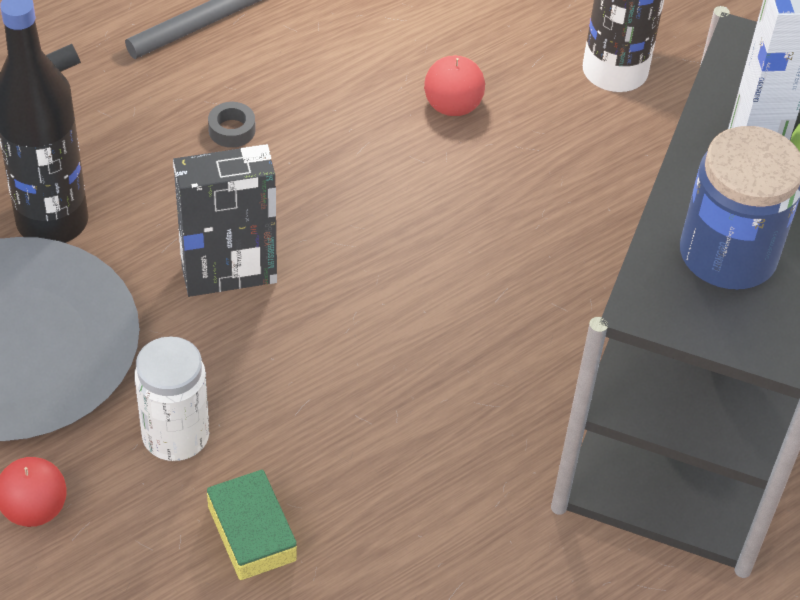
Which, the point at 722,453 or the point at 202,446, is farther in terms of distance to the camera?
the point at 202,446

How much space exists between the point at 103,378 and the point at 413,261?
13.72 inches

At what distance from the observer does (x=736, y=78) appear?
1657 millimetres

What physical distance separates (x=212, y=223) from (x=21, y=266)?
0.733 ft

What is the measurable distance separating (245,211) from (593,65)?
0.498 m

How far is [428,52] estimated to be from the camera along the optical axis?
206.9cm

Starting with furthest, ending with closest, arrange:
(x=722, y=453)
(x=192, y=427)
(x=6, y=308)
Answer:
(x=6, y=308) → (x=192, y=427) → (x=722, y=453)

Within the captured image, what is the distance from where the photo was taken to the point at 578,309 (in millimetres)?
1846

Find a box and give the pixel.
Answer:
(227,219)

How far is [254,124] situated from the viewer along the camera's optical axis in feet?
6.445

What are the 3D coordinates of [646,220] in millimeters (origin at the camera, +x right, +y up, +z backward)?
(212, 68, -1544)

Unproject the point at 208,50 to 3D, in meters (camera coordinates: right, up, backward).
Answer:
(-0.219, 0.285, -2.055)

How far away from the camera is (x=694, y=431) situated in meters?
1.576

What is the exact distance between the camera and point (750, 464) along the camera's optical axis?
1558 millimetres

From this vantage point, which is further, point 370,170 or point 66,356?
point 370,170

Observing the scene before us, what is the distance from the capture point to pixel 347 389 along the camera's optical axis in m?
1.771

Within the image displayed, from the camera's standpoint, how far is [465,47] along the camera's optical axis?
81.75 inches

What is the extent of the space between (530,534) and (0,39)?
0.860m
